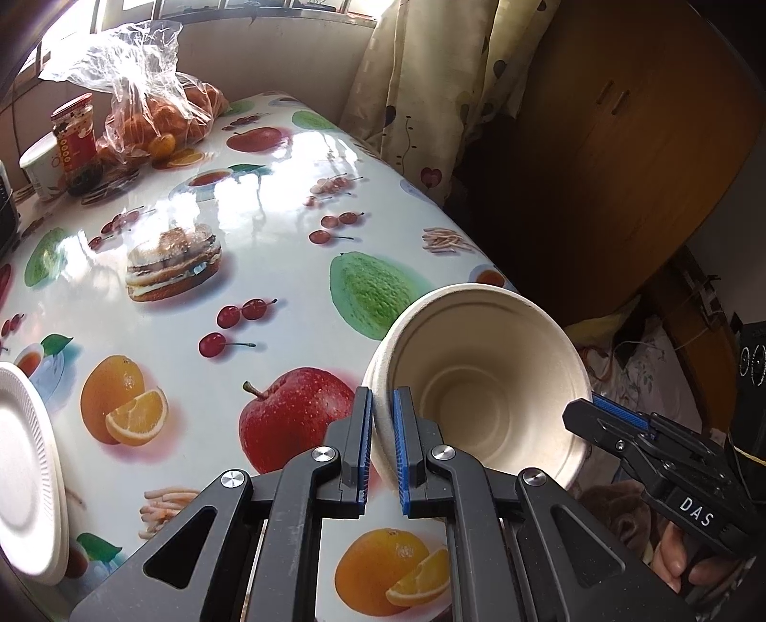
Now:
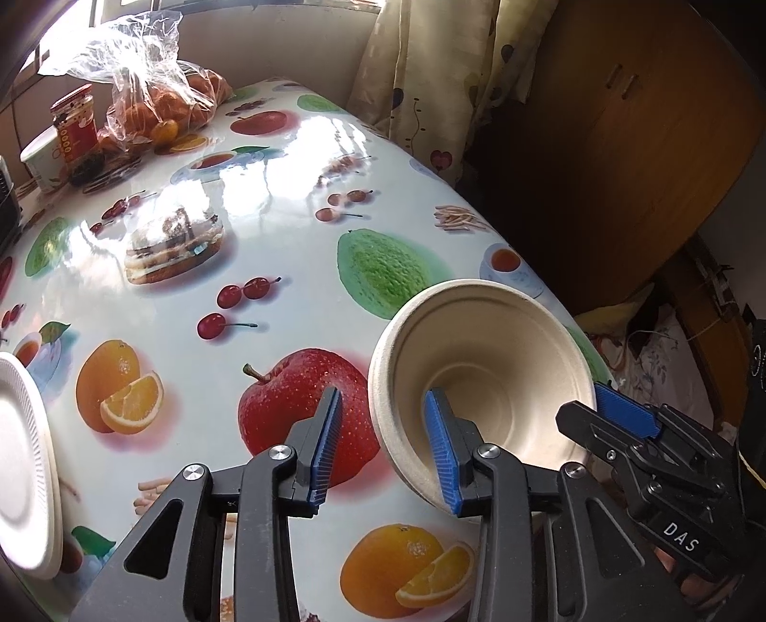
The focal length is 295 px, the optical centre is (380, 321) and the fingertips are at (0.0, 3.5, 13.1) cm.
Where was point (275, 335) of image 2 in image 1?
[272, 355]
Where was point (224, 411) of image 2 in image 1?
[225, 425]
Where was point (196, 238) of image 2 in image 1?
[195, 257]
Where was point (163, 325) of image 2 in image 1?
[165, 342]
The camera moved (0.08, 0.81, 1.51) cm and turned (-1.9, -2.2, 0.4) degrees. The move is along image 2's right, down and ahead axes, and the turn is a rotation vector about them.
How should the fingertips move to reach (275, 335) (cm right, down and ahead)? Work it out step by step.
Same point in image 1: (272, 355)
Lens distortion: too large to triangulate
Estimated depth ≈ 18.2 cm
Right of the camera ≈ -6.9 cm
Down from the camera ≈ 0.9 cm
From the fingertips = (right, down, depth) − fingertips = (-6.9, 0.9, 18.2) − (0.0, 3.5, 13.1) = (-6.9, -2.6, 5.1) cm
Between the fingers? no
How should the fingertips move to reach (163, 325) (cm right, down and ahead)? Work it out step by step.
Same point in image 1: (165, 342)
Lens distortion: noticeable, but triangulation still works here
Without the rotation = (165, 342) rotated by (1.9, 2.2, -0.4) degrees = (182, 333)
Shift in x = 182 − 163 = 19 px
Pixels from centre = 182 − 380 = -198 px
Depth = (focal length × move right − pixels from centre × move ahead) ÷ shift = (295 × 0.08 − (-198) × 1.51) ÷ 19 = (23.6 − (-298.98)) ÷ 19 = 322.58 ÷ 19 = 17.0 cm
Right of the camera ≈ -15.6 cm
Down from the camera ≈ 0.3 cm
From the fingertips = (right, down, depth) − fingertips = (-15.6, 0.3, 17.0) − (0.0, 3.5, 13.1) = (-15.6, -3.2, 3.9) cm
Between the fingers? no
